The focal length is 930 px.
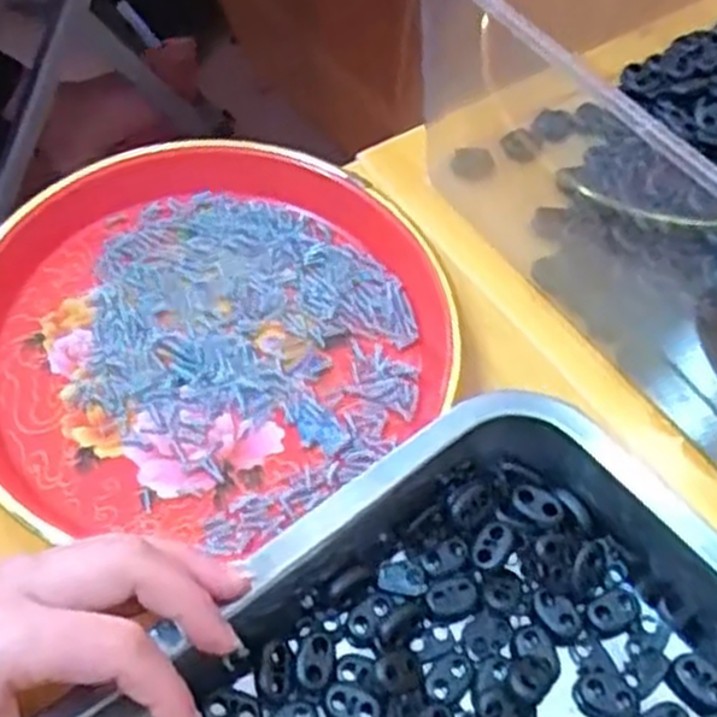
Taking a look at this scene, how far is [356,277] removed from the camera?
0.455m

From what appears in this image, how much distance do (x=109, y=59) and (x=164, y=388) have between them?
2.653 feet

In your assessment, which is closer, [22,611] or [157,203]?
[22,611]

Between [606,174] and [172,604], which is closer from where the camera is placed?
[172,604]

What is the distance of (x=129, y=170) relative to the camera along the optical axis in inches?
18.09

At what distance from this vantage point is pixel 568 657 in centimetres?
37.4

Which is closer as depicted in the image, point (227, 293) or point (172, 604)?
point (172, 604)

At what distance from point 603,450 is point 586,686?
0.087 m

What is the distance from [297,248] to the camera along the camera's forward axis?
0.459m

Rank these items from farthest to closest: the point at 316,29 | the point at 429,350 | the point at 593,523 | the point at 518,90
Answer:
the point at 316,29
the point at 518,90
the point at 429,350
the point at 593,523

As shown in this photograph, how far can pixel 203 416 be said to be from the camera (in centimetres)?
40.7

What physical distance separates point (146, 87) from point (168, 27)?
0.237 meters

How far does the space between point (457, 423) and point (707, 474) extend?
12.4 cm

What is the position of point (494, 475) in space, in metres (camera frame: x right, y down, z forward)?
(0.054, 0.047, 0.389)

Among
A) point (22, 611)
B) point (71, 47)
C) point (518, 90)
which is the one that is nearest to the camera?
point (22, 611)

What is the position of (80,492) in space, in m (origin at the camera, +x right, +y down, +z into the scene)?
(-0.117, 0.056, 0.385)

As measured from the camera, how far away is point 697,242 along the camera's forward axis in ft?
1.481

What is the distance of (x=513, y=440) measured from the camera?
1.275ft

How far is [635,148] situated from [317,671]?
1.088 feet

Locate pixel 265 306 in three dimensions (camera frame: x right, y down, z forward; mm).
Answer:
(-45, -25, 440)

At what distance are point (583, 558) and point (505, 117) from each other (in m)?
0.276

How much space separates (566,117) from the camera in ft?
1.822

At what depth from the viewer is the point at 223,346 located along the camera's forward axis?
1.394ft
